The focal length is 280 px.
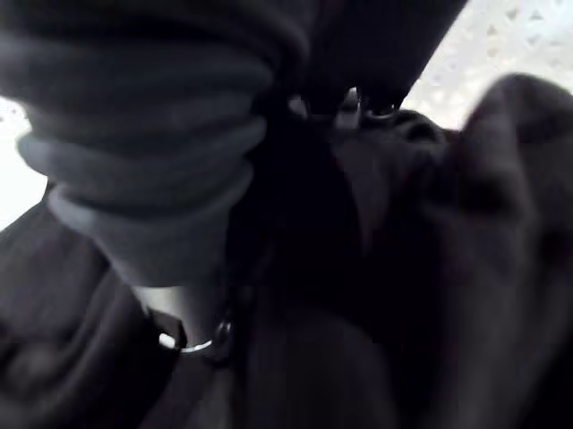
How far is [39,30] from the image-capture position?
7.3cm

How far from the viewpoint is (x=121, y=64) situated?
82 millimetres

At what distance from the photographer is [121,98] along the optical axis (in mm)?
87

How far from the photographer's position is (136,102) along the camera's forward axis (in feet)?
0.293

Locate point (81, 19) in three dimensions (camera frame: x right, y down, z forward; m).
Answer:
(-0.050, -0.055, 0.073)

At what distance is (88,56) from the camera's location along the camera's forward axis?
0.257 feet

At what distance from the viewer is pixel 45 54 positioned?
0.076 meters

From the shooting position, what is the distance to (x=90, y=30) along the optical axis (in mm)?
75

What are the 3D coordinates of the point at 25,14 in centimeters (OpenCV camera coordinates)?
(-6.3, -5.5, 7.0)

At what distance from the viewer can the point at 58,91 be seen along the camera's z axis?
8.3cm

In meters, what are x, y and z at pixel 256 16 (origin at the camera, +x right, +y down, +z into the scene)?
(-0.005, -0.064, 0.086)

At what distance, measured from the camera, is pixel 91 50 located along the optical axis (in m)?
0.078
